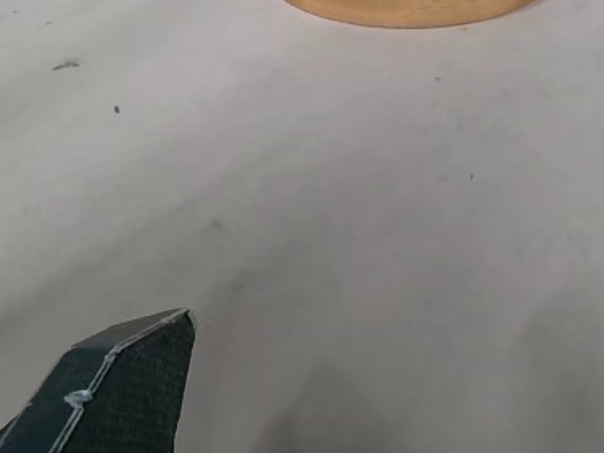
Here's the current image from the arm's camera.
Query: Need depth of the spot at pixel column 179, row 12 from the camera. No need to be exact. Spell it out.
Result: Two hundred forty-eight millimetres
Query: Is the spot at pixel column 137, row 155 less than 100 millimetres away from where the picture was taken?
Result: No
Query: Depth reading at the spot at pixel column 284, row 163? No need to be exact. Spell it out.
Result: One hundred seventy-seven millimetres
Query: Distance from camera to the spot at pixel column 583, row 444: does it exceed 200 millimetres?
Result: No
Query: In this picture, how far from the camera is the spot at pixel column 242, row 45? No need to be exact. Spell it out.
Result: Two hundred twenty-five millimetres
